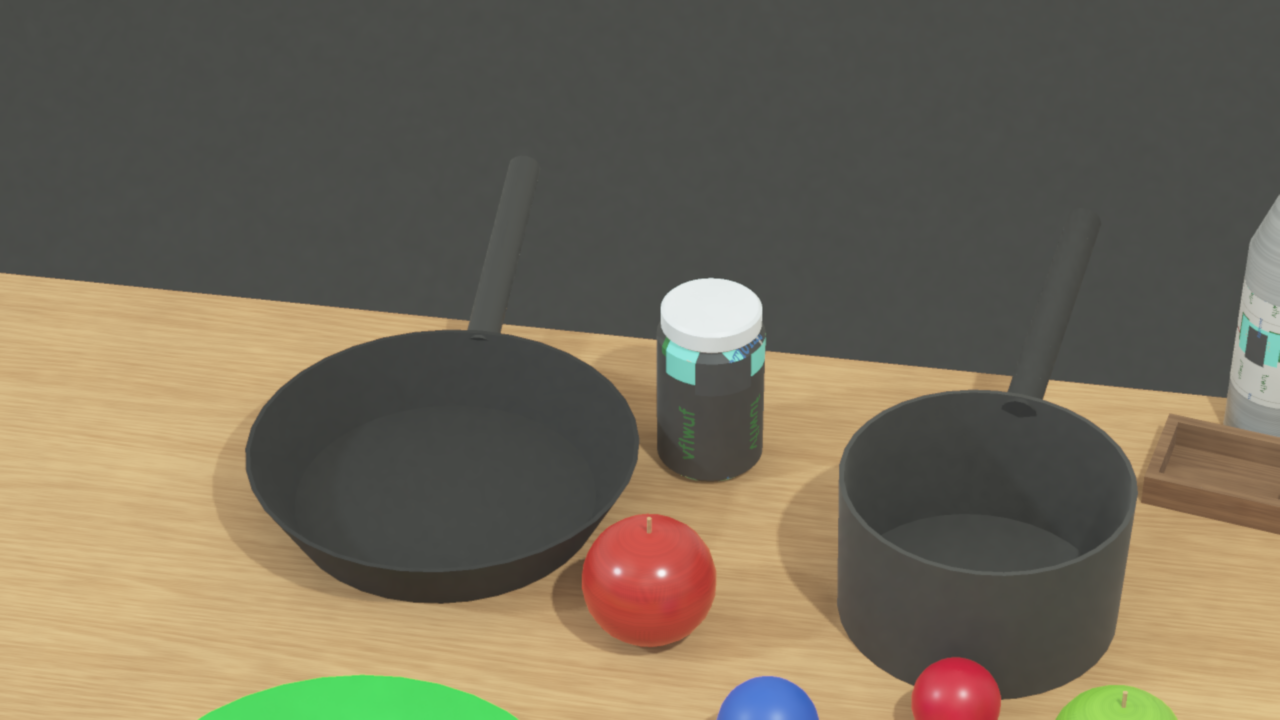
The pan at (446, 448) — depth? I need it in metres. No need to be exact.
1.8 metres
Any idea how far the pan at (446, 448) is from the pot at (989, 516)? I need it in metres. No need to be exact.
0.3 metres
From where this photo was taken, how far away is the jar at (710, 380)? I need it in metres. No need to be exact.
1.7 metres
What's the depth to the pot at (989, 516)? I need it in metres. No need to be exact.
1.7 metres
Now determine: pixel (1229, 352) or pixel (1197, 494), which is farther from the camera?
pixel (1229, 352)
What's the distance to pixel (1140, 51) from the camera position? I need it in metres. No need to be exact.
3.8 metres
